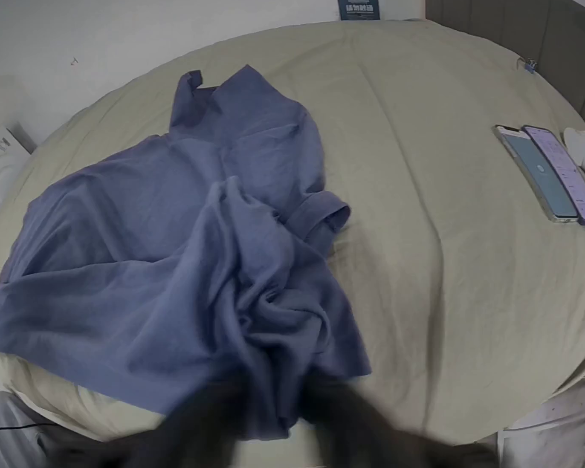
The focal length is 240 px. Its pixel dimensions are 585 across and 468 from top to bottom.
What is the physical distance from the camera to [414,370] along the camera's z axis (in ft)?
0.390

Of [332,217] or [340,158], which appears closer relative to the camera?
[332,217]

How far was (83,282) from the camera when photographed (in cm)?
17.3

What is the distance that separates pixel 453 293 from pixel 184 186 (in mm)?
246

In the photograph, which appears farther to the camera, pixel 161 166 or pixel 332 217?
pixel 161 166

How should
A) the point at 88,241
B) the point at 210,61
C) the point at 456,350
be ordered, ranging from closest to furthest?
the point at 456,350 → the point at 88,241 → the point at 210,61

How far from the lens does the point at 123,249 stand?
0.197m

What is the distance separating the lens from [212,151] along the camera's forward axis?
0.235 m

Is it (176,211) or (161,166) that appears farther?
(161,166)

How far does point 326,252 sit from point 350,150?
0.379 feet

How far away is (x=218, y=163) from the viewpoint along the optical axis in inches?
8.94

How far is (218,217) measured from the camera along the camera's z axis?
0.508 ft

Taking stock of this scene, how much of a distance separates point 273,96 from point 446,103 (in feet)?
0.745

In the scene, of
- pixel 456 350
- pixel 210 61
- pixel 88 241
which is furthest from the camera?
pixel 210 61

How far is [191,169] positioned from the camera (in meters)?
0.230

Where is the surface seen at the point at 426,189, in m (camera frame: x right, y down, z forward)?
(0.114, -0.040, 0.188)

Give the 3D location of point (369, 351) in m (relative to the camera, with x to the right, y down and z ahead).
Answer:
(0.048, 0.069, 0.129)

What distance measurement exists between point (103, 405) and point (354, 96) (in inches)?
16.62

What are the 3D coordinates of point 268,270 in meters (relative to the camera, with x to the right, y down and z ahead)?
(-0.013, 0.020, 0.134)

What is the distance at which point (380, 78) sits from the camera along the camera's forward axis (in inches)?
11.85

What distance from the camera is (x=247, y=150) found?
231 millimetres

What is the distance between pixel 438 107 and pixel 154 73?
864mm

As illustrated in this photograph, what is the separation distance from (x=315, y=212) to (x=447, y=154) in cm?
16.0
